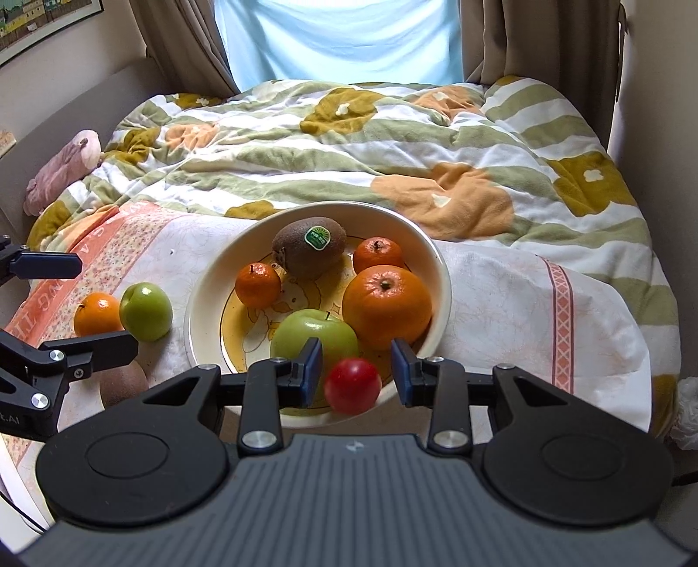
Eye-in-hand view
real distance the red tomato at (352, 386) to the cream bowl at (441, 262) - 12.5 centimetres.
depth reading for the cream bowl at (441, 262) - 22.6 centimetres.
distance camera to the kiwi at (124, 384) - 19.2 centimetres.
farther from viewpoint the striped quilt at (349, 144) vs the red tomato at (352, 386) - The striped quilt.
